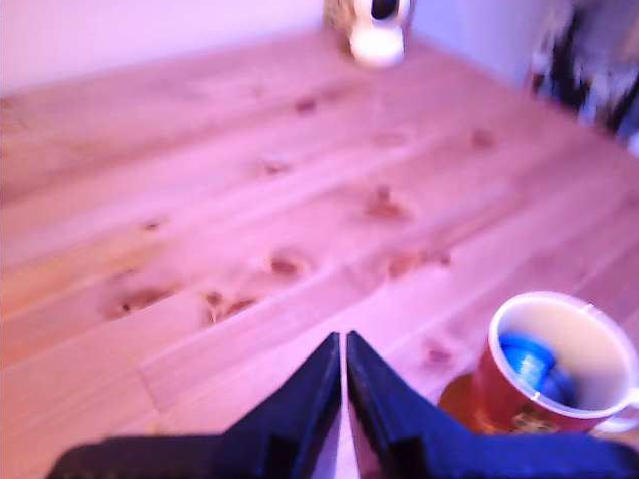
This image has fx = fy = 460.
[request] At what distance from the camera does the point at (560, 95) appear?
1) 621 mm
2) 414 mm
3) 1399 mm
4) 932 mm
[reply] 3
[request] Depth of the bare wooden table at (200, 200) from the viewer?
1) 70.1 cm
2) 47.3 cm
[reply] 2
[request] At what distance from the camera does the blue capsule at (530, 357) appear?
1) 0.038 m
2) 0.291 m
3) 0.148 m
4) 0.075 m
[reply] 2
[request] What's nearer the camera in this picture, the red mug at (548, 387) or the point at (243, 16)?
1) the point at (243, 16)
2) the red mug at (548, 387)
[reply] 2
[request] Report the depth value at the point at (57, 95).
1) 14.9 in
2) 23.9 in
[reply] 2
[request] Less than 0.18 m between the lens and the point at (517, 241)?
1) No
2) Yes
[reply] 1
